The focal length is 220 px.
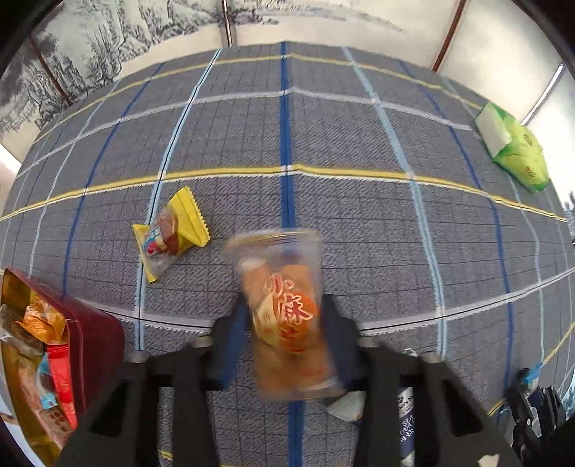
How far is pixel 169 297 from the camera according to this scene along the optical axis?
0.441 feet

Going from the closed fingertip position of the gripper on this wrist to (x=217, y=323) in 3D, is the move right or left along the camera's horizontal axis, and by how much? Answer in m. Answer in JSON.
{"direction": "left", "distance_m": 0.030}

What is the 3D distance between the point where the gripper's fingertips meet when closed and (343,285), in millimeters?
39

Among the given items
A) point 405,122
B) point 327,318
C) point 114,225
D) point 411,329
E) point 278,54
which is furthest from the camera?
point 278,54

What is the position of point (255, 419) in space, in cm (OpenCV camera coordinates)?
(-2.0, 11.3, 11.0)

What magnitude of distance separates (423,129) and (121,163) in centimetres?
33.7

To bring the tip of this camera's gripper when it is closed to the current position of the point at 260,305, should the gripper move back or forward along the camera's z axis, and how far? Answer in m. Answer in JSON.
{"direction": "back", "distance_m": 0.027}

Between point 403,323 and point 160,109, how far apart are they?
0.329m

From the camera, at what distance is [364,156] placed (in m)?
0.174

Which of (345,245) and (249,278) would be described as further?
(345,245)

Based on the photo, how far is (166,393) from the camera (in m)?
0.114

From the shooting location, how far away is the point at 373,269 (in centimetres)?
14.3

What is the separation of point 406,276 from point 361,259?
0.038 meters

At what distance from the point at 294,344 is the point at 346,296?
0.053 m

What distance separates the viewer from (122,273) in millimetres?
138

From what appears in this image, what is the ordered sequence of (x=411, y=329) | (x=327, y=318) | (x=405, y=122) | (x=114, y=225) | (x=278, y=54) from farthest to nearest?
(x=278, y=54), (x=405, y=122), (x=114, y=225), (x=411, y=329), (x=327, y=318)

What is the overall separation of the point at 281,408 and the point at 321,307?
0.077 m

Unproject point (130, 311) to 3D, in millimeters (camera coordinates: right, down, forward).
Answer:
(-116, 50, 129)

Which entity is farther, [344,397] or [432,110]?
[432,110]

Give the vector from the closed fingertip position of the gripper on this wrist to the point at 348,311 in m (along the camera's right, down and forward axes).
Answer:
(0.040, 0.008, 0.003)

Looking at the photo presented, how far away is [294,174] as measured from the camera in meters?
0.166

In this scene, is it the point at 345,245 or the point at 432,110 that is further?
the point at 432,110

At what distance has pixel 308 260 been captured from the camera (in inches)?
4.49

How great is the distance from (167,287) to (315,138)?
0.560ft

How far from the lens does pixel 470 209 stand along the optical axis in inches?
6.41

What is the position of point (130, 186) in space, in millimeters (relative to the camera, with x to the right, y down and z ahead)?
(-144, -54, 163)

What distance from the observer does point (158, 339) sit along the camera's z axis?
0.124 metres
